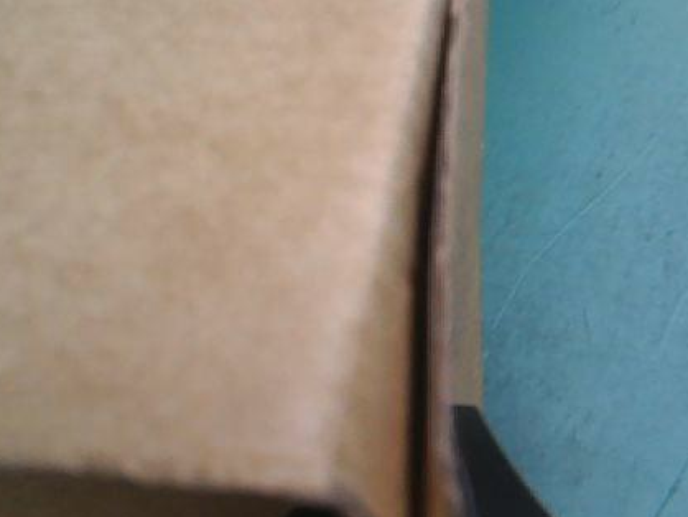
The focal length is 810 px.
**Question:** Estimate how far from the lens the spot at pixel (649,41) is.
**Answer:** 0.292 m

**Question:** Estimate how far from the lens the spot at pixel (568,260) is.
**Answer:** 0.263 m

**Question:** Depth-wise, the spot at pixel (677,507) or the spot at pixel (652,9): which comes first?
**Answer:** The spot at pixel (677,507)

**Question:** Camera-to-spot at pixel (529,224) range?
**Answer:** 0.272 m

